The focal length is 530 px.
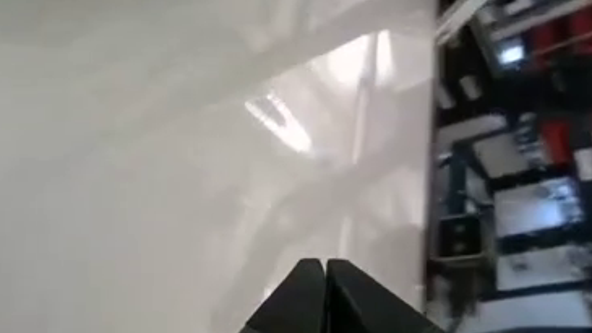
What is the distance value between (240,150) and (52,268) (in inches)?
6.23

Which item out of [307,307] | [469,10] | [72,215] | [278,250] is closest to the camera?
[307,307]

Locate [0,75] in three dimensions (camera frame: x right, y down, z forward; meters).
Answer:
(-0.127, -0.039, 0.221)

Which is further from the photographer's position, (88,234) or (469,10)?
(469,10)

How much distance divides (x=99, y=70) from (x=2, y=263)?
12.1cm

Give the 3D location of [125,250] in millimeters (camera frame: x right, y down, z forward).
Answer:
(-84, 42, 253)

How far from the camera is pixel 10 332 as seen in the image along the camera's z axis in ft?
0.61

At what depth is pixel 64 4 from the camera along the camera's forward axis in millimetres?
268

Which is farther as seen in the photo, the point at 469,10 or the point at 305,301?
the point at 469,10

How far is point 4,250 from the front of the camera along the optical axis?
196mm

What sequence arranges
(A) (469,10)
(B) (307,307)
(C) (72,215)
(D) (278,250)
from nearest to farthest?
(B) (307,307) < (C) (72,215) < (D) (278,250) < (A) (469,10)

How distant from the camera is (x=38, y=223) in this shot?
213 millimetres

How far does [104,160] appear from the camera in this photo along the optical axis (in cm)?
26.1

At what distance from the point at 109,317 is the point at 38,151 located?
80mm

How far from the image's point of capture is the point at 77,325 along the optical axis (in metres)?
0.21

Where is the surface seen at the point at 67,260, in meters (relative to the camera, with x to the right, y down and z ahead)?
(-0.099, 0.041, 0.221)

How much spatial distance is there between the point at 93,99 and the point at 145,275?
0.09 metres

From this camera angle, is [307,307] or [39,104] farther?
[39,104]

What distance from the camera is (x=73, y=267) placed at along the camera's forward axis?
0.22m

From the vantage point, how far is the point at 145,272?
0.26m

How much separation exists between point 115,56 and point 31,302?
145mm

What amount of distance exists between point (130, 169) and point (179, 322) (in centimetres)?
8.4

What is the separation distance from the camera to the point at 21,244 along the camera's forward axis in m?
0.20
